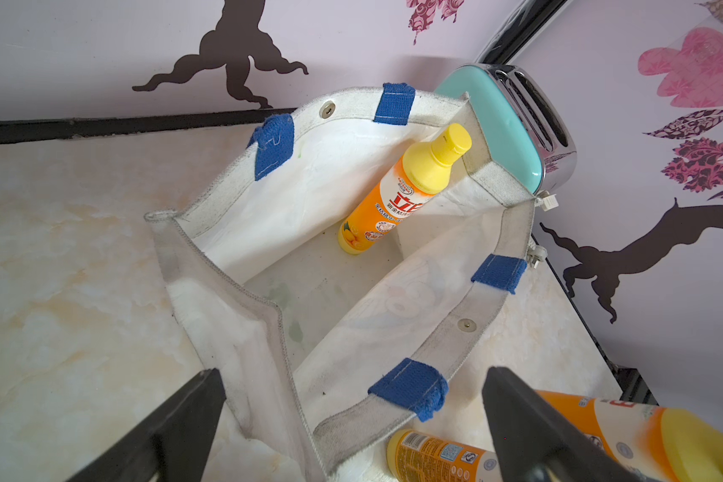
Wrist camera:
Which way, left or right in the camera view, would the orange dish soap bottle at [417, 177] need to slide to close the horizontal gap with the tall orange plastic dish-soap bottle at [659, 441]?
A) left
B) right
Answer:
B)
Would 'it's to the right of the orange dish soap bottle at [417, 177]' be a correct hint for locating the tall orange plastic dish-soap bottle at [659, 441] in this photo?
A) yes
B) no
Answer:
A)
